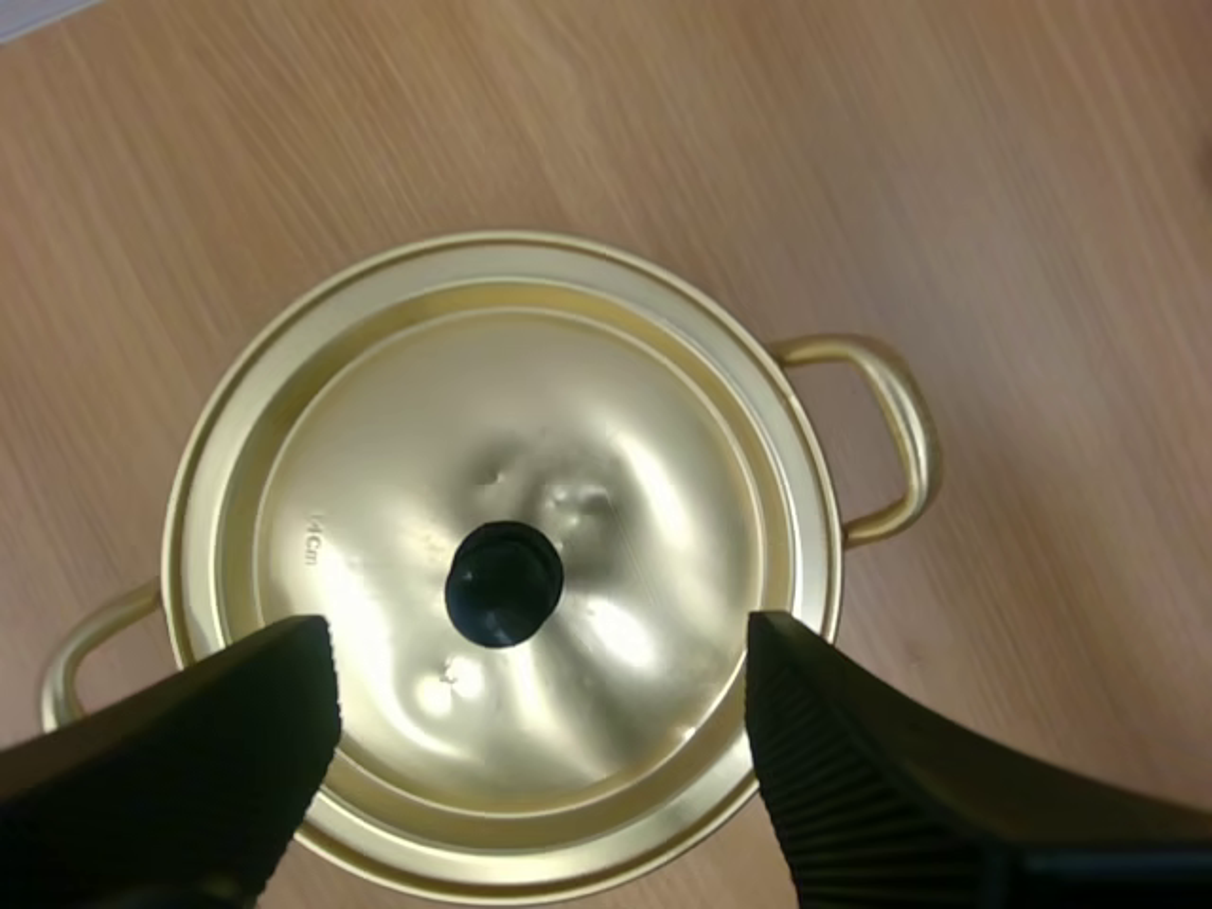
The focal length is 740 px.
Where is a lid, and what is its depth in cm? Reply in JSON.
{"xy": [502, 453], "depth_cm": 18.6}
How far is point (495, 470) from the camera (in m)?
0.186
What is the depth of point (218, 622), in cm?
18.6
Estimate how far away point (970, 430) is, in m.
0.260
